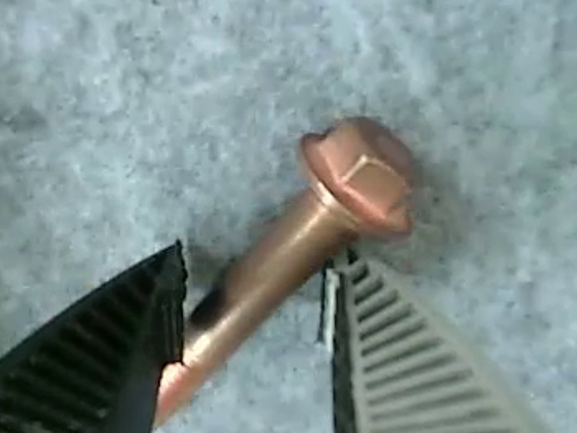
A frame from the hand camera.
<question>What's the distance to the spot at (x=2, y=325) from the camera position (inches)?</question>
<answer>4.9 in.</answer>
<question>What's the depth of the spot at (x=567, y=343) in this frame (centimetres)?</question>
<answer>13.6 cm.</answer>
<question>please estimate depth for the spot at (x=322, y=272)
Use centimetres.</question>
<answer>12.2 cm.</answer>
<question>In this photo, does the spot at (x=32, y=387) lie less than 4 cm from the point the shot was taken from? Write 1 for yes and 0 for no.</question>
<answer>0</answer>
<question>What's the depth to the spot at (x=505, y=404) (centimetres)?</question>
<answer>9.1 cm.</answer>
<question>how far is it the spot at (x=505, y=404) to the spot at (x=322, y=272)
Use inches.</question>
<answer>1.5 in.</answer>
